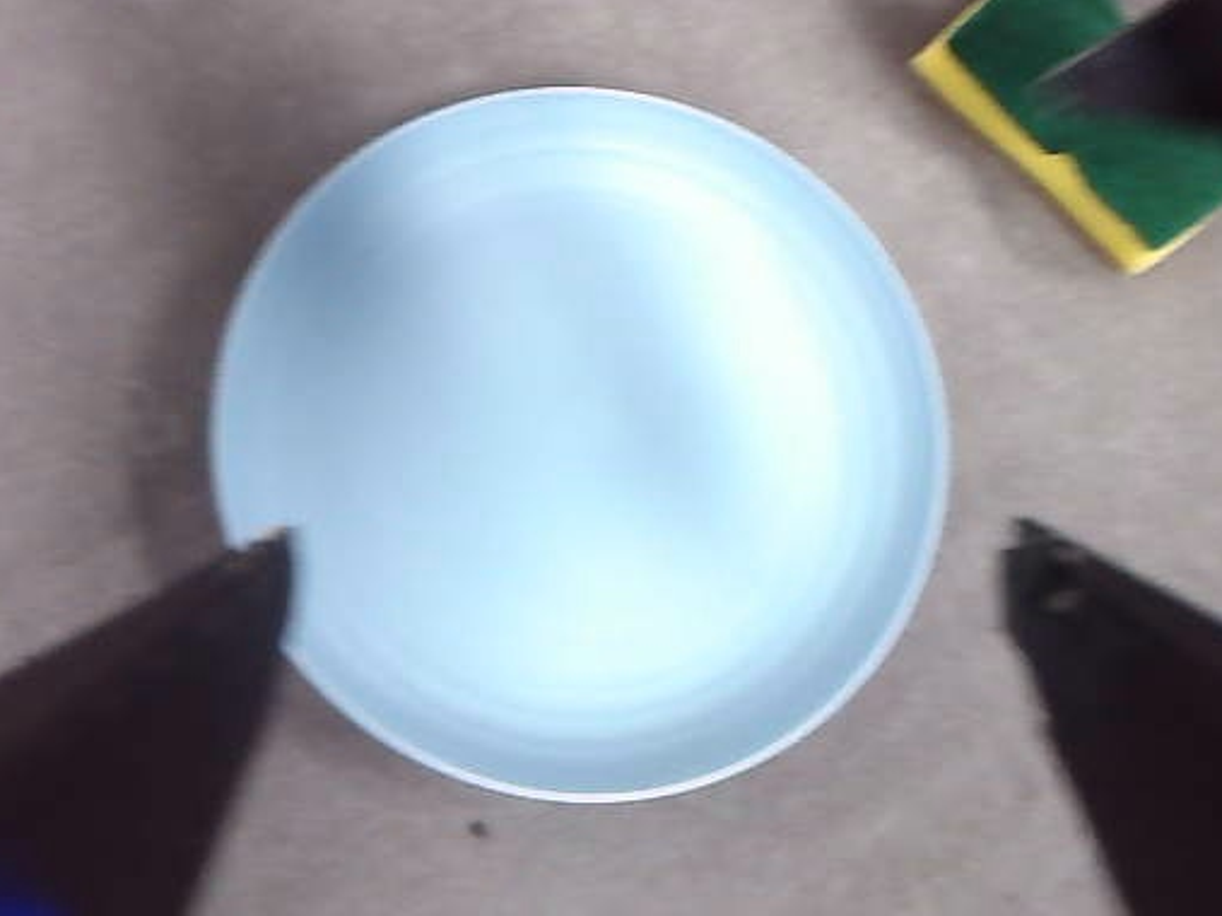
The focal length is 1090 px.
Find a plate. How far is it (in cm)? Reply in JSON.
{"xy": [577, 379], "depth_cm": 32.8}
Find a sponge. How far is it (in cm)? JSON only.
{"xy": [1141, 181], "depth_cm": 34.9}
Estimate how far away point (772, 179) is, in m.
0.347
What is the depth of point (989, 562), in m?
0.337
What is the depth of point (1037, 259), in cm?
37.2
